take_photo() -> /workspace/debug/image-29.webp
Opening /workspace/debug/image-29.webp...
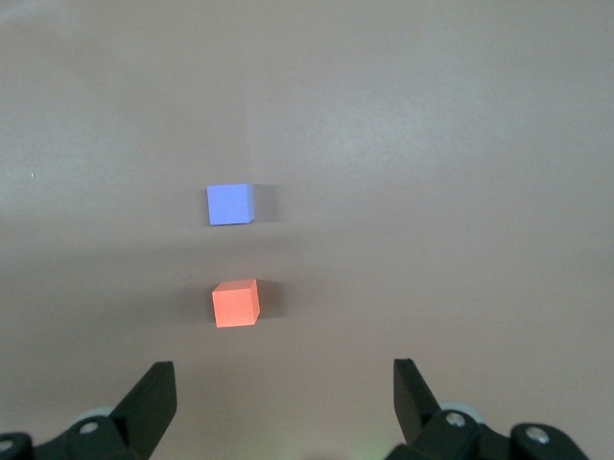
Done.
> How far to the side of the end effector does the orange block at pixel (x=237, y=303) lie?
left by 4.0 in
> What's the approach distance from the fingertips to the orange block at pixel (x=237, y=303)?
16.7 in
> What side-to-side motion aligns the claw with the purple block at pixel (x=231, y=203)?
left by 4.1 in
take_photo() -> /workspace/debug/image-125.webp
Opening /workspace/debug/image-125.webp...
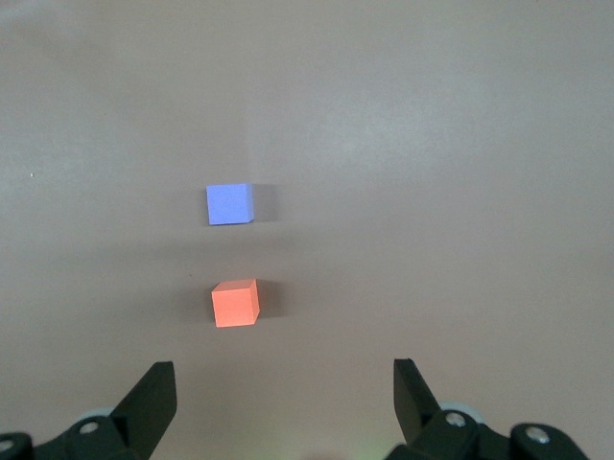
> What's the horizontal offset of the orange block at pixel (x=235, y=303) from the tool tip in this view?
left by 4.1 in
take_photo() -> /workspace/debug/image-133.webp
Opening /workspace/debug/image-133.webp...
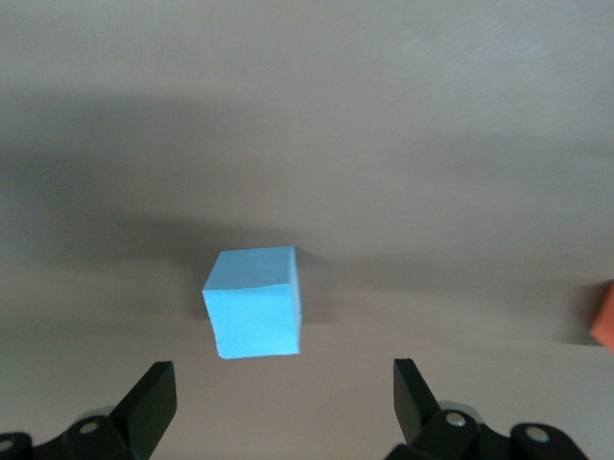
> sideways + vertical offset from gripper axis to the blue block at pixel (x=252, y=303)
left by 1.0 in and up by 0.1 in
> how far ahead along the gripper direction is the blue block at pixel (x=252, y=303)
3.1 in
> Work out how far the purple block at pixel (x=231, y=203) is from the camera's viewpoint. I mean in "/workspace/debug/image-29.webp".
22.4 in
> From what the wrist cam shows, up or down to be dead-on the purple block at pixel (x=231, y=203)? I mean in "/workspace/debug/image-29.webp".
up
